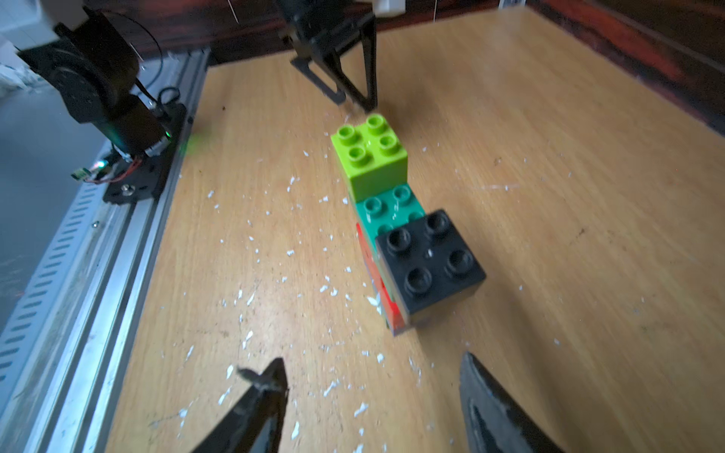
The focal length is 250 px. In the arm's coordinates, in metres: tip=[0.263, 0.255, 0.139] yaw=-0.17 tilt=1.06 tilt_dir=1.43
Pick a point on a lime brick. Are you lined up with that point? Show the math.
Lime brick: at (371, 151)
Spot straight below the gripper: (378, 390)
Error right in the image ≈ 0.002 m
Error up in the image ≈ 0.088 m
Image right, in the arm's axes = (cos(yaw), sin(yaw)) = (cos(-0.17), sin(-0.17)) = (0.986, -0.169)
Image up, in the arm's axes = (-sin(yaw), cos(yaw)) = (0.169, 0.986)
Move = error right × image right + error up × image up = 0.002 × (0.986, -0.169) + 0.088 × (0.169, 0.986) = (0.017, 0.086) m
Target = tip + move = (0.263, 0.255) + (0.017, 0.086) = (0.280, 0.341) m
Distance to move = √(0.017² + 0.086²) = 0.088 m
Lined up (within 0.02 m)? 0.088 ≥ 0.02, so no
